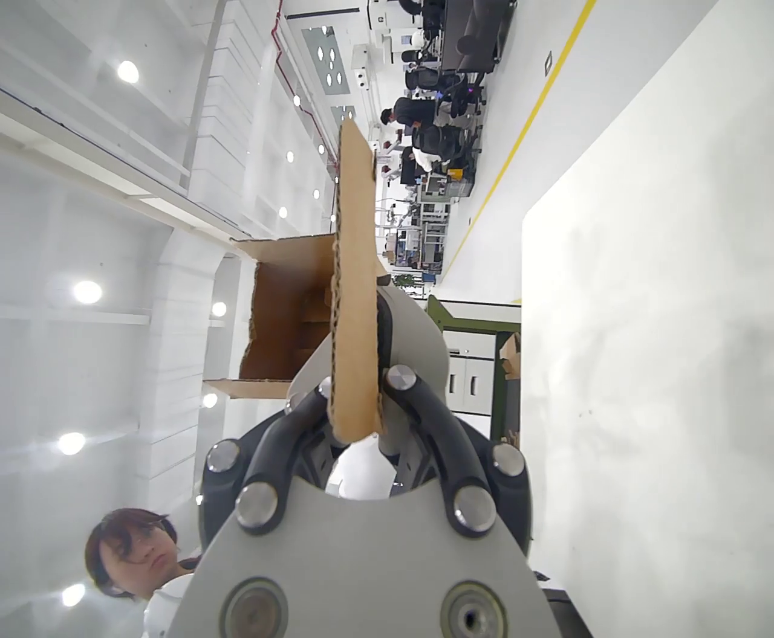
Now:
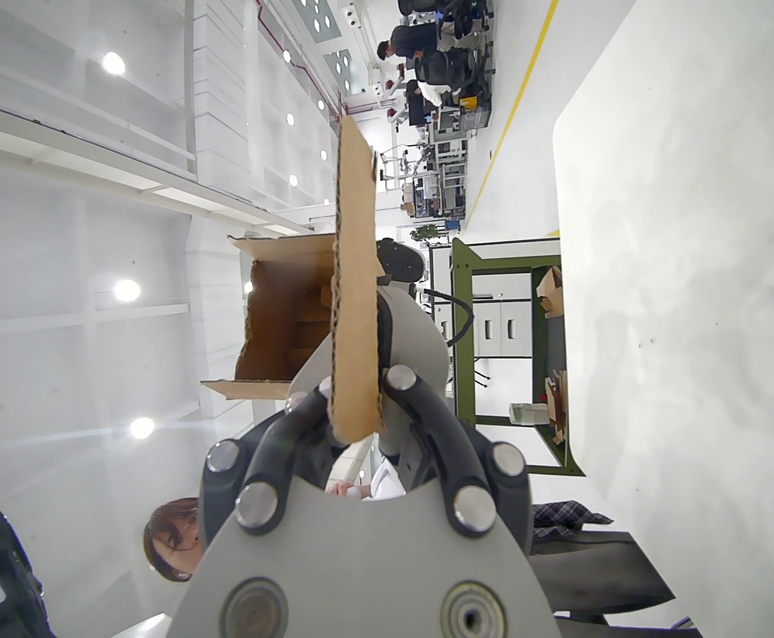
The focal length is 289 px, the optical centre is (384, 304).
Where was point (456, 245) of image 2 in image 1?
[431, 300]
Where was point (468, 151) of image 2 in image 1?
[450, 215]
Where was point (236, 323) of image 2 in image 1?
[194, 343]
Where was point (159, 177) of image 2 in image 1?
[149, 186]
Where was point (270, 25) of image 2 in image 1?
[286, 70]
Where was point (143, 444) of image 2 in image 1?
[68, 461]
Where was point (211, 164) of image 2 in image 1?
[204, 183]
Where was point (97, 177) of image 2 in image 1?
[85, 175]
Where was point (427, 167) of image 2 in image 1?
[411, 222]
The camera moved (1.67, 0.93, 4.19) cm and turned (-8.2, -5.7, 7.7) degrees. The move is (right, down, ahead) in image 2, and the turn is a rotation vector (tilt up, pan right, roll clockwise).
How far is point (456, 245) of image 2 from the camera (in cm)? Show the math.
Same point in image 1: (431, 300)
Lens distortion: small
With the camera's turn undone = (431, 300) rotated by (8.2, 5.7, -7.7) degrees = (458, 249)
Parallax in y = 249 - 245 = 4 px, too small to triangulate
Depth by eye ≈ 78.0 cm
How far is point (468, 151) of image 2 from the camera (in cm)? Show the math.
Same point in image 1: (450, 215)
Lens distortion: small
With the camera's turn undone = (450, 215) rotated by (8.2, 5.7, -7.7) degrees = (469, 153)
Parallax in y = 153 - 151 = 2 px, too small to triangulate
Depth by eye ≈ 375.5 cm
